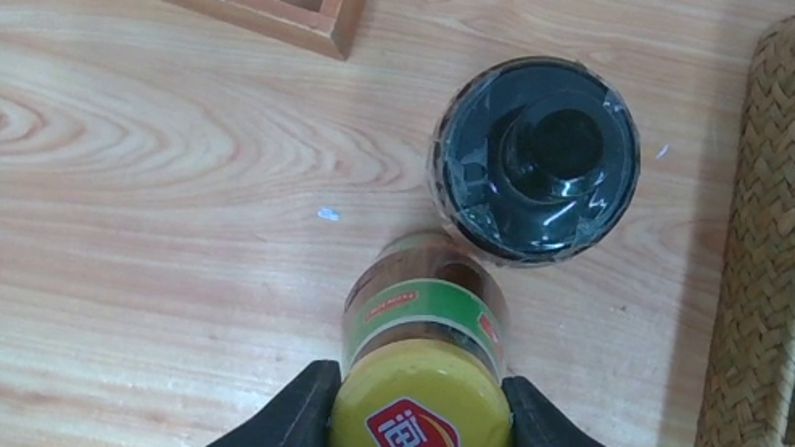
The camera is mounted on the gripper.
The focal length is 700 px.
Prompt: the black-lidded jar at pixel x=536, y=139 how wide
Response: 5.6 cm.

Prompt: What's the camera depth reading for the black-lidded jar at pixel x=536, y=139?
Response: 17.0 cm.

